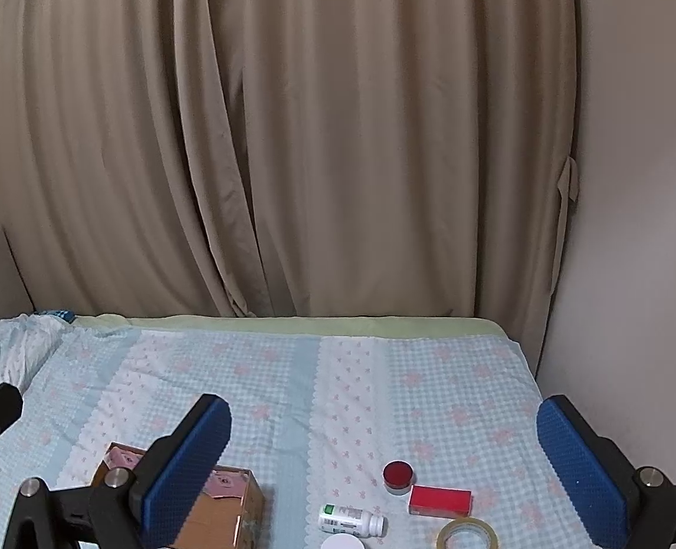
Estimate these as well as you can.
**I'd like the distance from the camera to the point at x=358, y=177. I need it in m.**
0.867 m

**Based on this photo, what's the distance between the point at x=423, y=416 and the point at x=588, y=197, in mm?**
662 mm

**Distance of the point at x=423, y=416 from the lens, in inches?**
27.7 in

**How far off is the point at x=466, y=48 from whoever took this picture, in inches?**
25.5 in

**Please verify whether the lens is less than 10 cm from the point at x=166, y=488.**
Yes

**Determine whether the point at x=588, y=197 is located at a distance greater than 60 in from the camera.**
No

